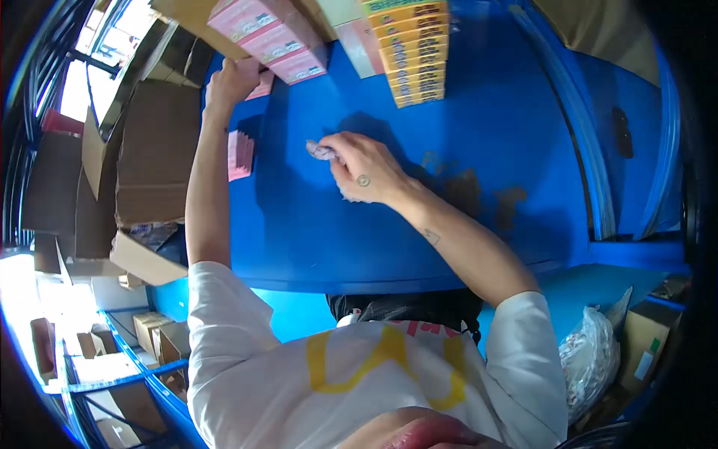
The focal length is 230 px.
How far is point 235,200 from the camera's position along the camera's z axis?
0.439m

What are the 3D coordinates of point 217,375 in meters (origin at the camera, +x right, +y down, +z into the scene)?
(-0.130, 0.164, 0.158)

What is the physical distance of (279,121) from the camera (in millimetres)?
418

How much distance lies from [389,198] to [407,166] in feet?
0.246

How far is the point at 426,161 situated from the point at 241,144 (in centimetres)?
33.8

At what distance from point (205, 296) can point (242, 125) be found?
0.389 meters

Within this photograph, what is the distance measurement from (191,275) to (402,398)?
276 millimetres

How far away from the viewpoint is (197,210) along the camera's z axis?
261mm

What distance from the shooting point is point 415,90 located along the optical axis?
0.294 meters

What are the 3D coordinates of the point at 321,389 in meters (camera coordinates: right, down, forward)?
(-0.027, 0.186, 0.186)

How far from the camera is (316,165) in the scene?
0.369 meters

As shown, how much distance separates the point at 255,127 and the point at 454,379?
54.9cm

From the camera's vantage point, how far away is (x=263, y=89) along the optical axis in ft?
1.437

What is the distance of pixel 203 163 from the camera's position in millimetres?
271

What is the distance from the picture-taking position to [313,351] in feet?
0.853

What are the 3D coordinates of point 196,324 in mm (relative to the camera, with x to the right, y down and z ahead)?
(-172, 129, 196)

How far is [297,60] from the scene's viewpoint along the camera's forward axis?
1.137 ft
